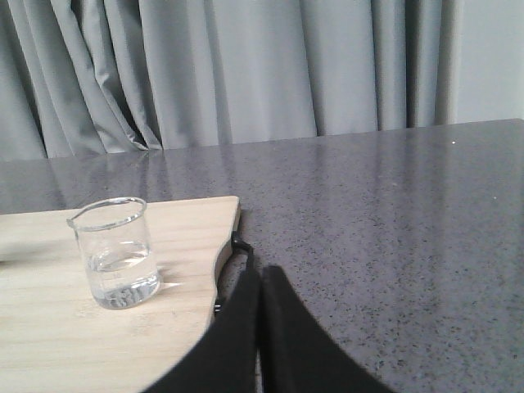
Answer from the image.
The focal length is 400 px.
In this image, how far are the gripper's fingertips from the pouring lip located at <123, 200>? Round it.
0.20m

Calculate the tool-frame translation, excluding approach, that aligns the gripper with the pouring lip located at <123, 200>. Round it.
0.10m to the left and 0.04m down

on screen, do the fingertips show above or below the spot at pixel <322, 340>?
above

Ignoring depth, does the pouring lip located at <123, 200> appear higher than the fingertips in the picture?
yes

